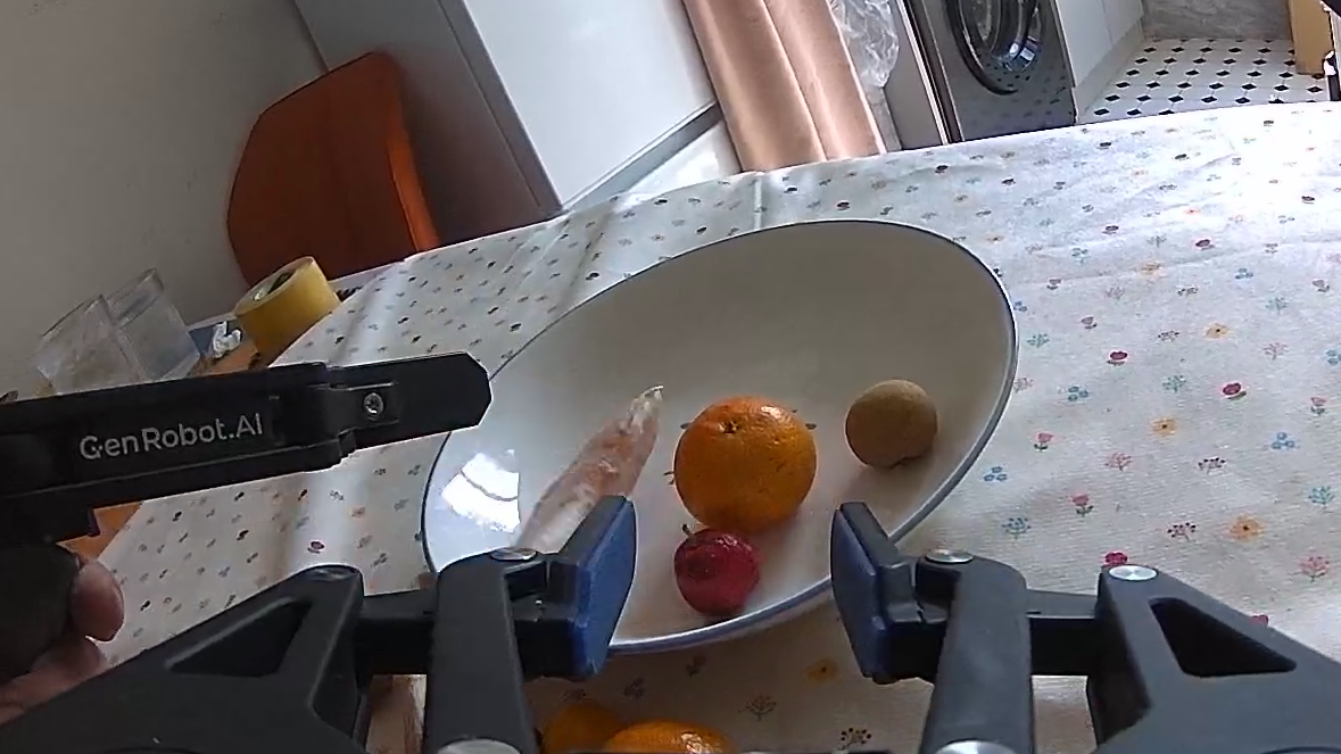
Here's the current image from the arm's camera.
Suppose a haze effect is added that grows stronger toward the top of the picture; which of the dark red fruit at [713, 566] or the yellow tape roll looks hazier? the yellow tape roll
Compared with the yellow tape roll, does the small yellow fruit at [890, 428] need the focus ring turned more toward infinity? no
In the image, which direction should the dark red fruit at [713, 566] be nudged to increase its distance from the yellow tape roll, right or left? right
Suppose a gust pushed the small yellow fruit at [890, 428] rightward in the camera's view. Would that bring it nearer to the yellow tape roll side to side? no
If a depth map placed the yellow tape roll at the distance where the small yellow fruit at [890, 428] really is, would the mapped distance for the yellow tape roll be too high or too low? too low
